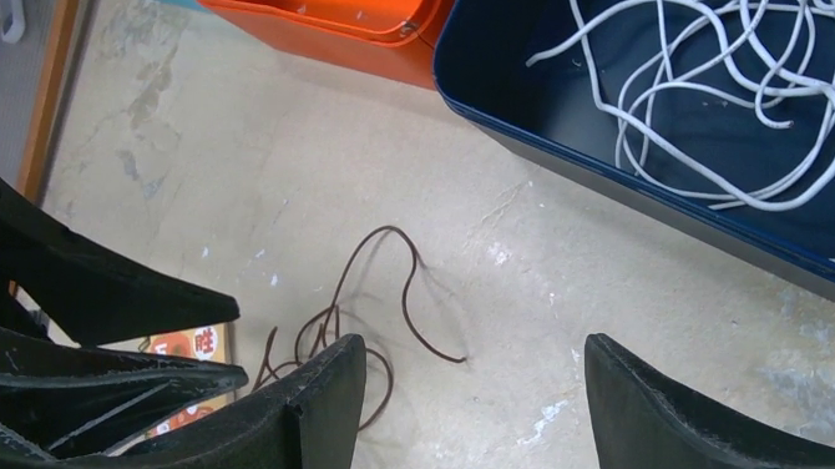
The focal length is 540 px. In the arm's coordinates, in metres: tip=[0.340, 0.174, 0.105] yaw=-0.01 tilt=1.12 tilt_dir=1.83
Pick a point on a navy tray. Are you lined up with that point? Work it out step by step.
Navy tray: pixel (526, 104)
Where the gripper would land if it went straight down: (583, 352)
Offset right in the picture ≈ -0.020 m
Offset up in the picture ≈ 0.115 m
Picture right, in the arm's axes = (cos(yaw), sin(yaw)) = (cos(-0.01), sin(-0.01)) = (1.000, -0.010)
Picture up, in the arm's axes = (-sin(yaw), cos(yaw)) = (0.010, 1.000)
Move = offset right * picture right + offset up * picture up = -0.020 * (1.000, -0.010) + 0.115 * (0.010, 1.000) = (-0.019, 0.115) m
Target = tip + move = (0.340, 0.174) + (-0.019, 0.115) = (0.321, 0.289) m
Length of the move = sqrt((-0.019)^2 + 0.115^2) = 0.117 m
Lined up (within 0.02 m)? 0.117 >= 0.02, so no
